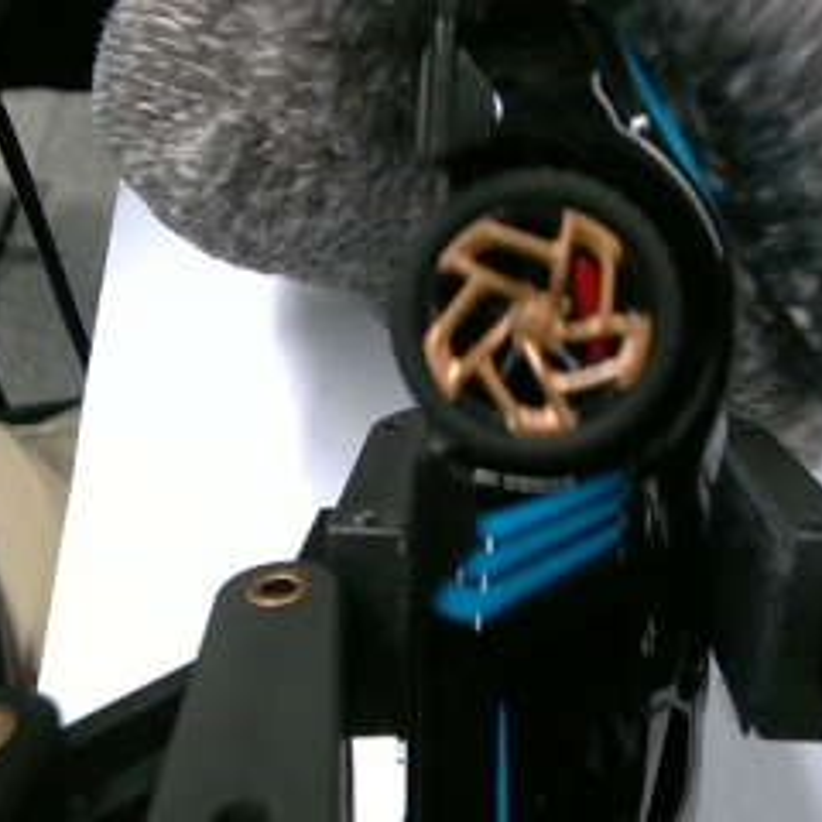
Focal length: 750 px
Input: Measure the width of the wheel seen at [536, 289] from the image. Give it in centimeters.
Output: 2.6 cm
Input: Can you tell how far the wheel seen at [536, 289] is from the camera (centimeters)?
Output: 6.9 cm
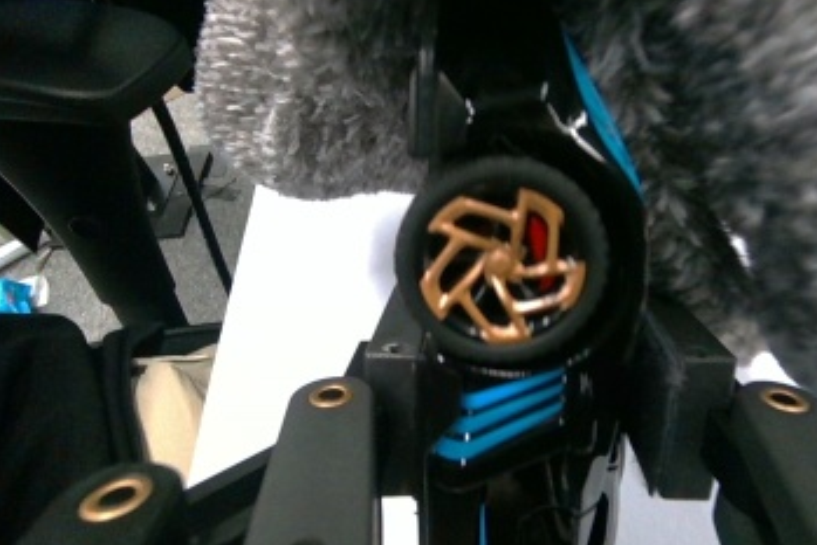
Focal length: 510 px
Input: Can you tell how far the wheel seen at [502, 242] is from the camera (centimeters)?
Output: 6.7 cm
